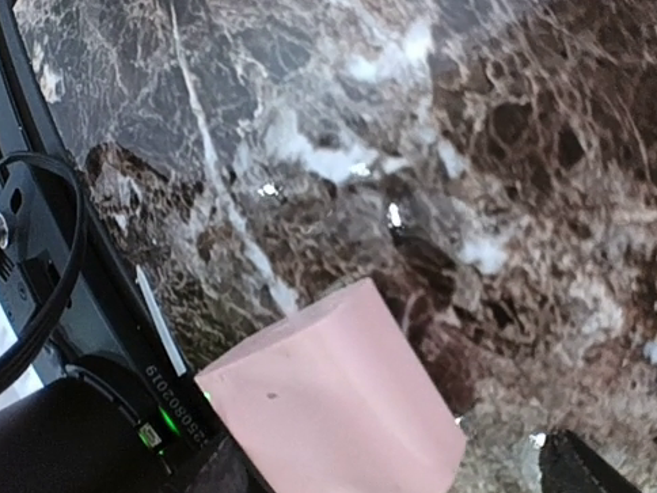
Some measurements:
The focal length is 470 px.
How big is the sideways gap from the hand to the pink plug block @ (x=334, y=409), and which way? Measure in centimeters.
Left 1.2cm
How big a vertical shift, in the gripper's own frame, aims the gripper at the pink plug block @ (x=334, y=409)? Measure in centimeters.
Up 2.5cm
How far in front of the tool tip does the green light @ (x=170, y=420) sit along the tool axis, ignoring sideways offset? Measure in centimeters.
2.1cm
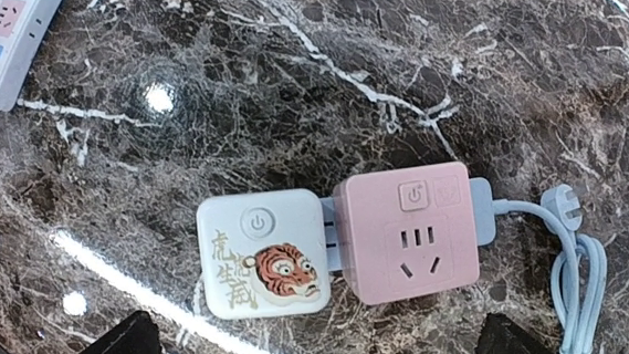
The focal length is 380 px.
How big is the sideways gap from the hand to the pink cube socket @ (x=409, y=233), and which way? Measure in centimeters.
Right 3.9cm
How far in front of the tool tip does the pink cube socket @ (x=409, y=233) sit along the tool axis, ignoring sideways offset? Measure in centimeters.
6.8cm
